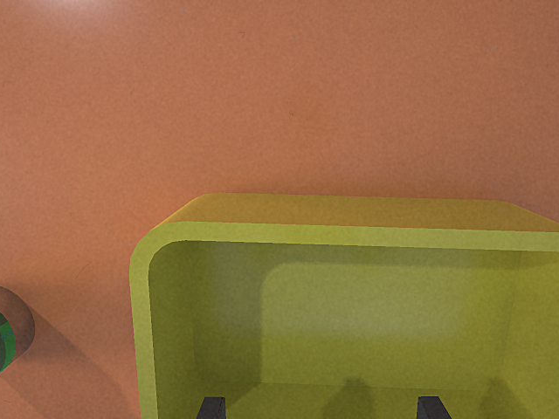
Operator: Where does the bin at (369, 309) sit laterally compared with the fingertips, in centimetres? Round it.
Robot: 3cm to the right.
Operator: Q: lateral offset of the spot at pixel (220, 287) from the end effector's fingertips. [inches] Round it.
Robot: 2in to the left.
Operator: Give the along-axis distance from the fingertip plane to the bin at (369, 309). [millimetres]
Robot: 72mm.
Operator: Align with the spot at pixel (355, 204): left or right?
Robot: Right.
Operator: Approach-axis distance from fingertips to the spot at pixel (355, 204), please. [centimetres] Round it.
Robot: 6cm.
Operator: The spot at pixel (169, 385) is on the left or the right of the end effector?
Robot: Left.
